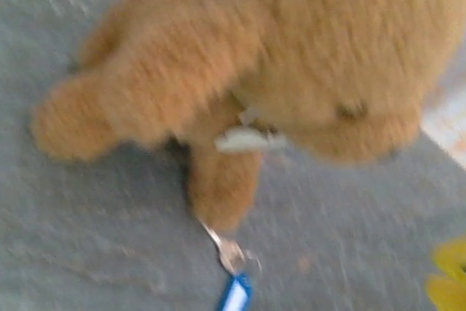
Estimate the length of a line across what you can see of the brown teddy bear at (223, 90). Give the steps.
Physical size: about 19.8 cm
Opposite edges: (52, 90), (428, 90)
Apparent size = 428 - 52 = 376 px
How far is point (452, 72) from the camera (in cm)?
62.0
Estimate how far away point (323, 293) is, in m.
0.392
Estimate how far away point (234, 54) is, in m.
0.170
